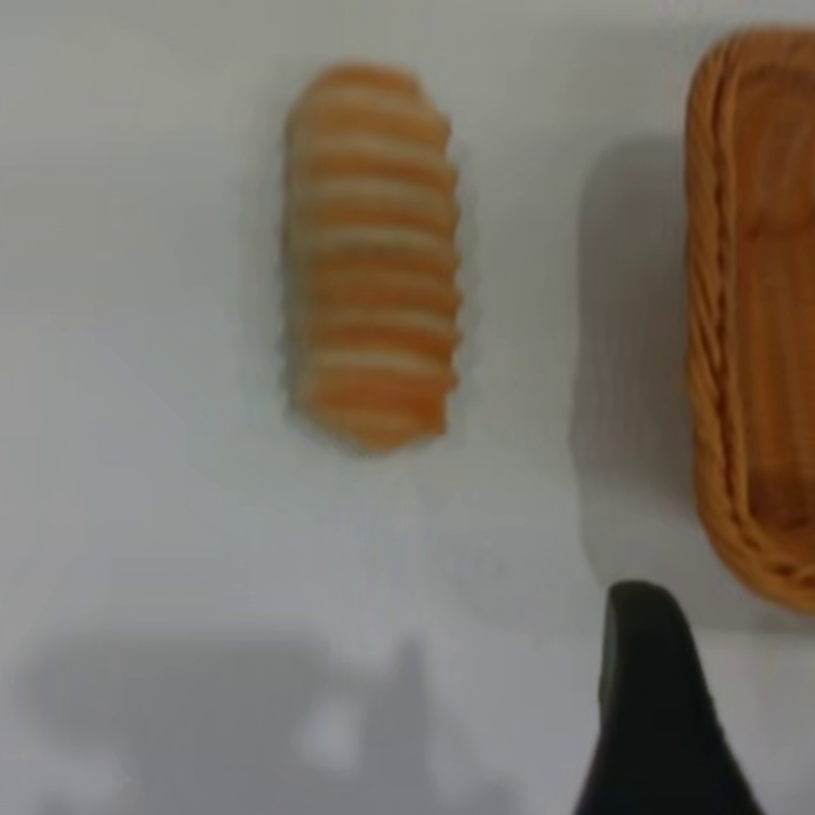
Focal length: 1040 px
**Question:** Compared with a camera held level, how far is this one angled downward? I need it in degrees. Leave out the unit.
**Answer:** 72

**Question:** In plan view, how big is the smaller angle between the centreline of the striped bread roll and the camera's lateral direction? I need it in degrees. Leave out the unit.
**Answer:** 89

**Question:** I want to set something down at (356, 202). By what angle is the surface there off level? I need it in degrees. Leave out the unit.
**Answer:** 8

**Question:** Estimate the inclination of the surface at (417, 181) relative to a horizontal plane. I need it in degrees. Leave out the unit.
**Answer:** 16

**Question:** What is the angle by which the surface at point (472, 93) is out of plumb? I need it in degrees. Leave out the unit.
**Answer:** 90

